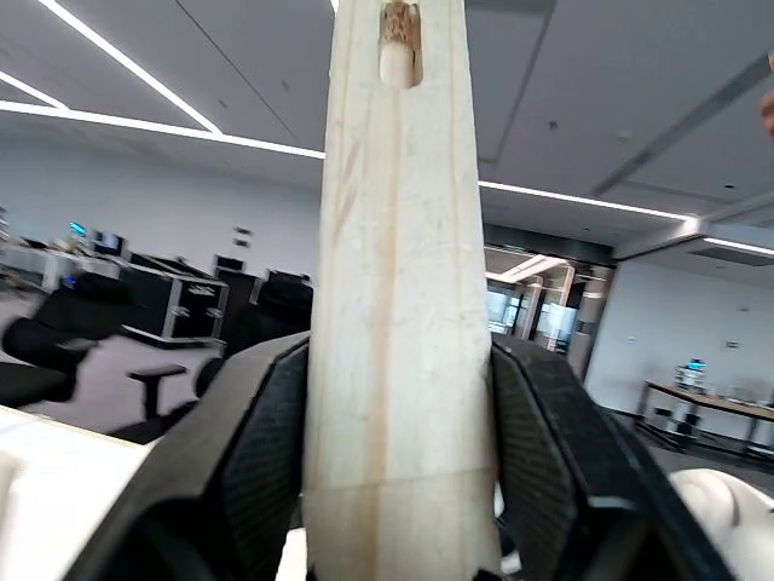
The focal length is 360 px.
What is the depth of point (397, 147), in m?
0.092
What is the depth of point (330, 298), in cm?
8.1
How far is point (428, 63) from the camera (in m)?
0.100
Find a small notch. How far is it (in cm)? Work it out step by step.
Pixel: (399, 55)
Opposite edges: (379, 44), (420, 44)
Size in pixels = 420 - 379 = 41 px
Physical size ≈ 1.2 cm
Distance = focal length · physical size / size in pixels = 360 · 1.2 / 41 = 10.5 cm
